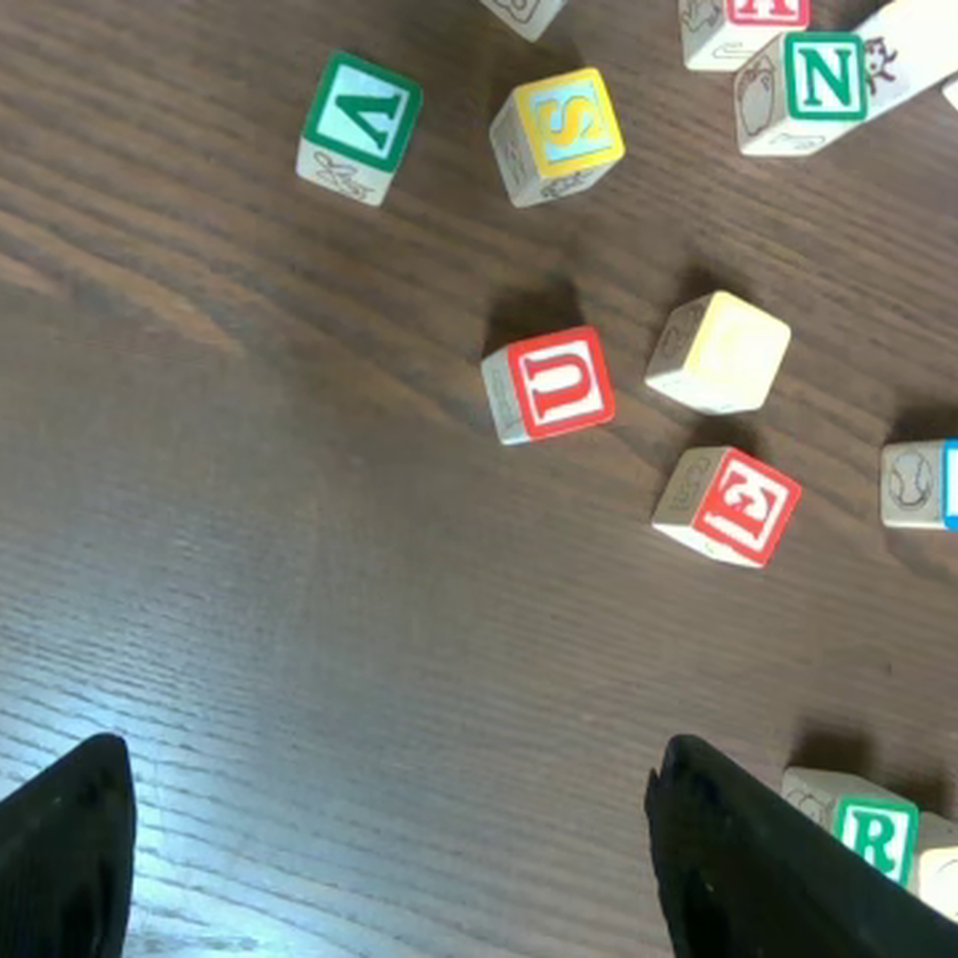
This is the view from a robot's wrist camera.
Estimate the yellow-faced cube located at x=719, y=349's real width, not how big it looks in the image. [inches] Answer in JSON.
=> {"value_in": 1.5}
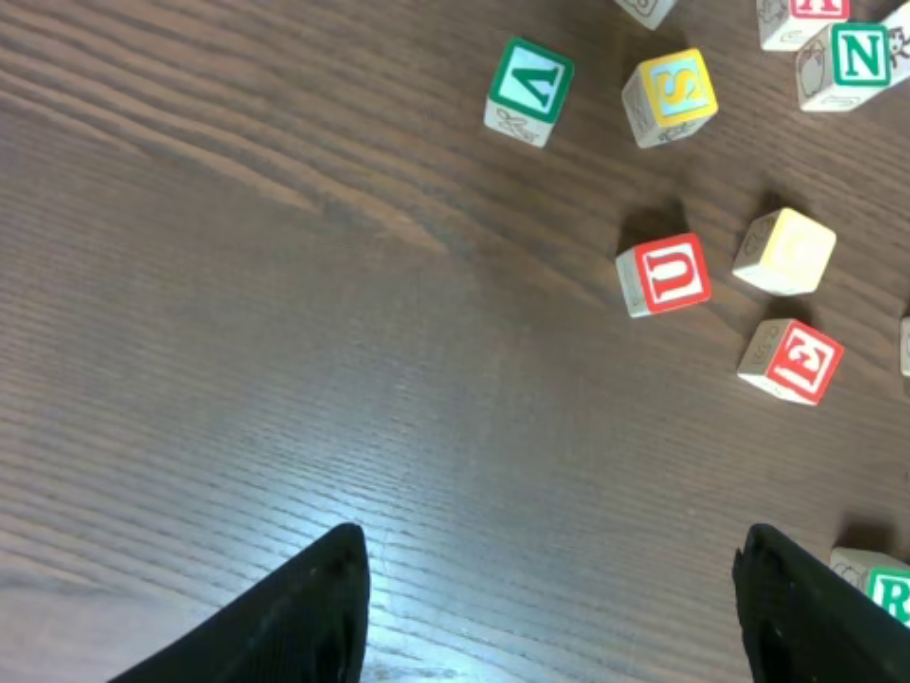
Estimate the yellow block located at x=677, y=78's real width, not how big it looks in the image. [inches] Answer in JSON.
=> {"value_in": 1.2}
